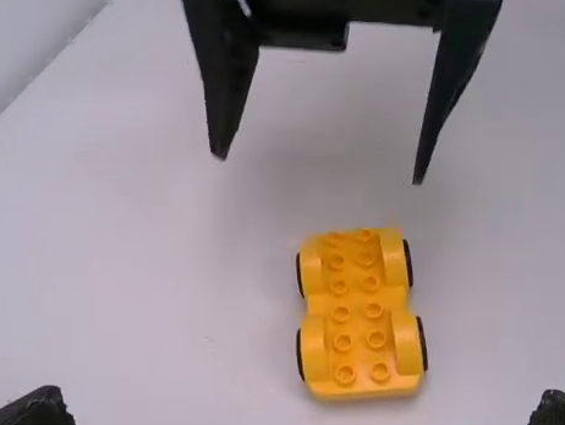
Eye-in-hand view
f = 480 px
(1) Which is closest to the camera between the point at (104, 121) and the point at (61, 285)?
A: the point at (104, 121) B: the point at (61, 285)
Solution: B
(2) Checking: how far is the point at (516, 15) from the point at (231, 343)?
A: 37 cm B: 64 cm C: 21 cm D: 110 cm
Solution: A
(3) From the camera's viewpoint, is the point at (231, 343) closer in than the point at (516, 15)?
A: Yes B: No
Solution: A
(4) 60 cm — is the point at (9, 319) closer than that to the camera?
A: Yes B: No
Solution: A
(5) Looking at this photo, what's the depth of the point at (281, 69)?
A: 44 cm B: 13 cm C: 81 cm D: 23 cm
Solution: A
(6) Tell me the distance from the camera to the point at (402, 278).
A: 12 cm B: 24 cm
Solution: B
